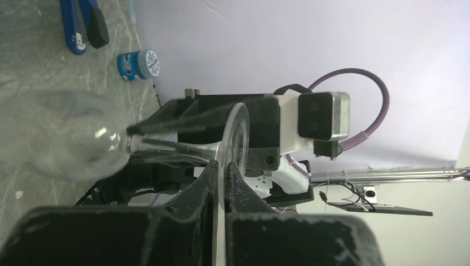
Prompt: To pick up the small blue-capped jar, how wide is it across?
Response: roughly 6.0 cm

Prompt: Measure longest side of the small blue-capped jar.
Response: roughly 8.8 cm

Prompt: Distance of the small blue-capped jar from the lens?
Response: roughly 51.5 cm

